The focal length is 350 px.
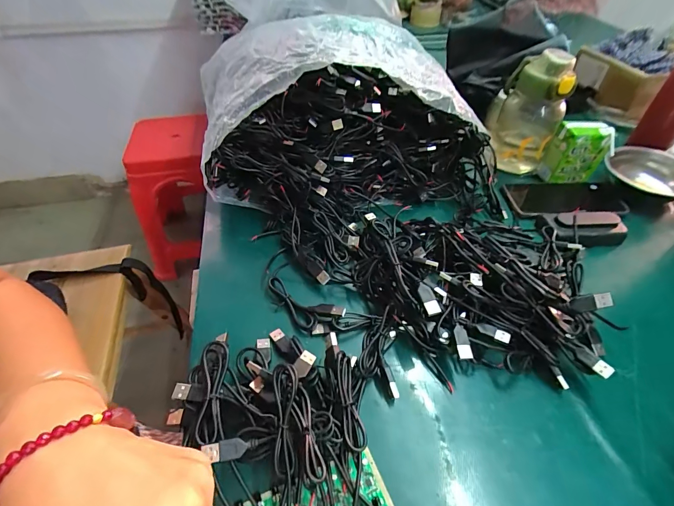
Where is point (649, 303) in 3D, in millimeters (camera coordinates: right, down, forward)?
(373, 60, 421)

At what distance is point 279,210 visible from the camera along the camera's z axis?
47.4 cm

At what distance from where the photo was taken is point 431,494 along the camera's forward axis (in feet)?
0.90

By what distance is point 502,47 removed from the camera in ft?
2.30

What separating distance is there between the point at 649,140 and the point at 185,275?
1.31 metres

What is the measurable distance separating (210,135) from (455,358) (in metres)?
0.37

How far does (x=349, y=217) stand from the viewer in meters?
0.46

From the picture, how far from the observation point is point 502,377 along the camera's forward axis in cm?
34.8

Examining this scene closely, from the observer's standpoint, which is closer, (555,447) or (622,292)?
(555,447)

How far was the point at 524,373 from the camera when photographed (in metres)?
0.35

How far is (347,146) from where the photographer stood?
1.665 feet

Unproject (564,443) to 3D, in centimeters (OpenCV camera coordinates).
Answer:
(19.6, 16.4, 30.3)

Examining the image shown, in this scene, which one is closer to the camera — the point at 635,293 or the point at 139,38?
the point at 635,293

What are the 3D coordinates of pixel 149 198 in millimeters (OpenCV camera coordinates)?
(-596, -173, 1118)

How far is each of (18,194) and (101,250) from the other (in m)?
1.22

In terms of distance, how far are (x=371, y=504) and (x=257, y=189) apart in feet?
1.18

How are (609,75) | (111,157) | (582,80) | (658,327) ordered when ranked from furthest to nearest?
1. (111,157)
2. (582,80)
3. (609,75)
4. (658,327)

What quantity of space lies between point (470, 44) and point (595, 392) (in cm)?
61.5

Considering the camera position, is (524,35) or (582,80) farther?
(582,80)

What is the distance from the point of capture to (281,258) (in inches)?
16.91

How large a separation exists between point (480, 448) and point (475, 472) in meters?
0.02

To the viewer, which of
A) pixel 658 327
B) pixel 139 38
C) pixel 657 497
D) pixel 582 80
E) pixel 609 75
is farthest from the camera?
pixel 139 38

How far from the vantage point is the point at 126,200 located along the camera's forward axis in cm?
158.2
